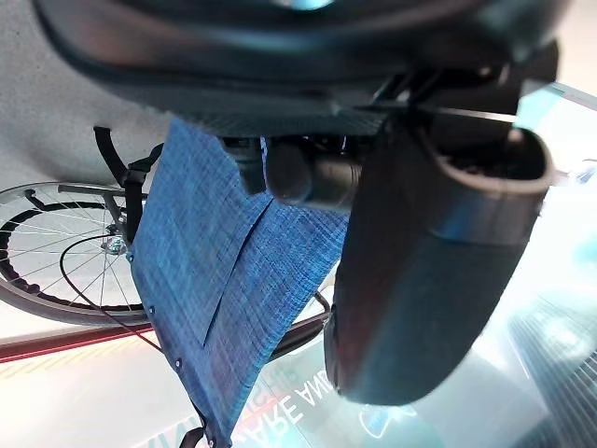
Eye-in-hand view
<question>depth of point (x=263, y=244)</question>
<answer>Around 292 mm</answer>
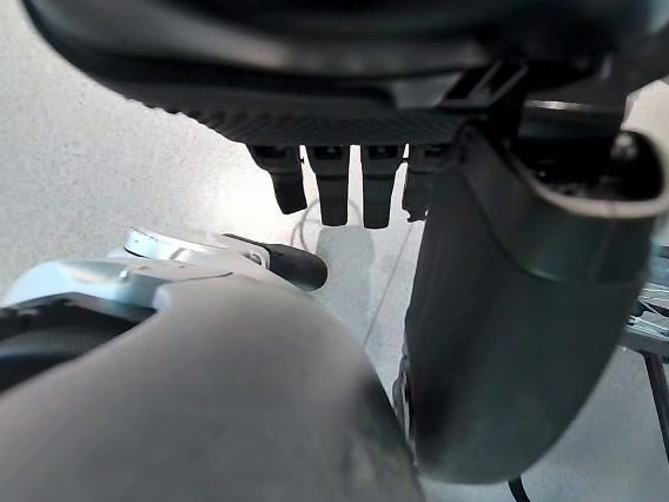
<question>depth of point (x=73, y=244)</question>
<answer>Around 571 mm</answer>
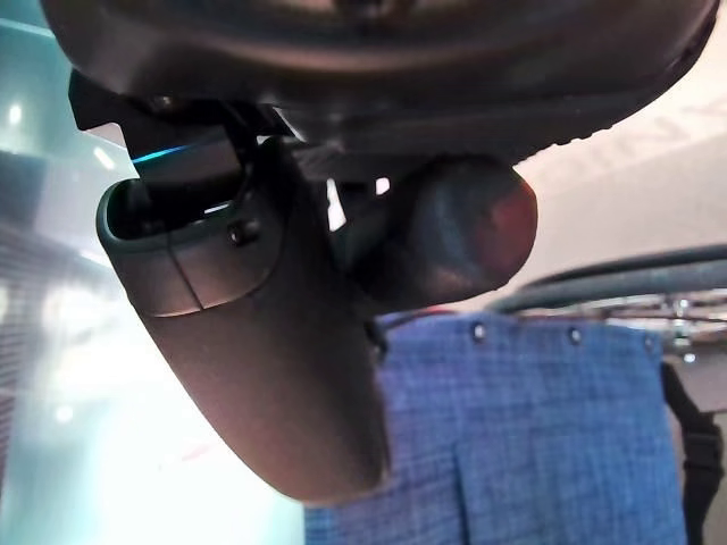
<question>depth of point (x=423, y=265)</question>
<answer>Around 69 mm</answer>
